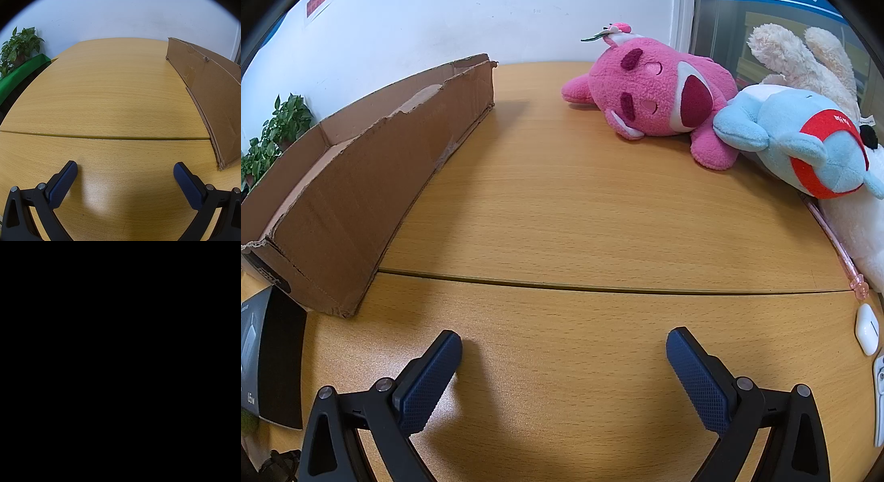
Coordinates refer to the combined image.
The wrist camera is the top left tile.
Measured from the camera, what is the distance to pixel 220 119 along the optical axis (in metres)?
0.104

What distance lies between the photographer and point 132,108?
0.169 meters

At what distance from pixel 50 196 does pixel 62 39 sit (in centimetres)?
95.0

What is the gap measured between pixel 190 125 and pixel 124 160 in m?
0.108

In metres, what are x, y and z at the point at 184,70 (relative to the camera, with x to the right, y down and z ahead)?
(0.138, -0.113, 0.205)

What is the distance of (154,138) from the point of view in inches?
5.28

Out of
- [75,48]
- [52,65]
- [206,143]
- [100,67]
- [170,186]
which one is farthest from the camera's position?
[75,48]

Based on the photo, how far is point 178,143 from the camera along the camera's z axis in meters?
0.128

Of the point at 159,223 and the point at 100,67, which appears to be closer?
the point at 159,223

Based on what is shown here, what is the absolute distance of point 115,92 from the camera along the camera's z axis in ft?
0.634

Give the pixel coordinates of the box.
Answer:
(226, 104)

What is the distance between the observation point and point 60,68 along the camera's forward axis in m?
0.298

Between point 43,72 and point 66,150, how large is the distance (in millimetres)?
327

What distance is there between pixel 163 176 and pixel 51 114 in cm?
18.9

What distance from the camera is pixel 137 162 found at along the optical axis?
11.6cm

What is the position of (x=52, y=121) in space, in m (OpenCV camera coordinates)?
(-0.109, 0.000, 0.159)

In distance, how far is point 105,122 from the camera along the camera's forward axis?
15.3cm

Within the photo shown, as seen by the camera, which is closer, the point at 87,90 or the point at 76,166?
the point at 76,166
